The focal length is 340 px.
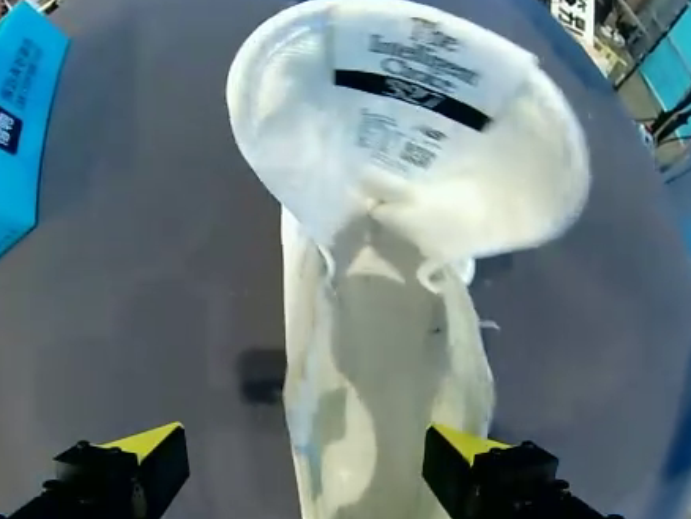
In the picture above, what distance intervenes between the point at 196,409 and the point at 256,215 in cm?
14.2

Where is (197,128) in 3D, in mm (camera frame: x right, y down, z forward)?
(-118, -113, 244)

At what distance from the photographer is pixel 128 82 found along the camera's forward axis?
0.267 metres

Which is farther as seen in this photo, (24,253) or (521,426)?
(24,253)

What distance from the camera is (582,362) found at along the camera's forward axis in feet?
0.634

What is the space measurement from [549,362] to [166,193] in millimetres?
311

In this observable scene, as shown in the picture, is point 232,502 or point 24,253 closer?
point 232,502

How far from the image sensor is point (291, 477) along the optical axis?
0.606 feet

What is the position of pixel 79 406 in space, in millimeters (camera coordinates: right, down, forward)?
(-225, 119, 196)

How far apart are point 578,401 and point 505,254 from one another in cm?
12.4

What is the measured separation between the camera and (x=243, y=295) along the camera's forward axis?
21.2 cm

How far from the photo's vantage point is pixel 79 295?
0.714 ft

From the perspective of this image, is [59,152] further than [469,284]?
Yes

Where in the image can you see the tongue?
(414, 106)

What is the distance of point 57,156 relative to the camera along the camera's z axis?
0.253 m

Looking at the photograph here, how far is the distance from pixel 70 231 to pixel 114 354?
5.14 inches

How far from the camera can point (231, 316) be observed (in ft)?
0.688

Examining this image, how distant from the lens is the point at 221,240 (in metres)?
0.221

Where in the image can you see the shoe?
(360, 390)
